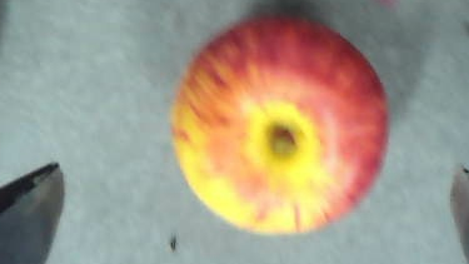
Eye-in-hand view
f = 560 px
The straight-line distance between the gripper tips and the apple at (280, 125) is 3.8 cm.
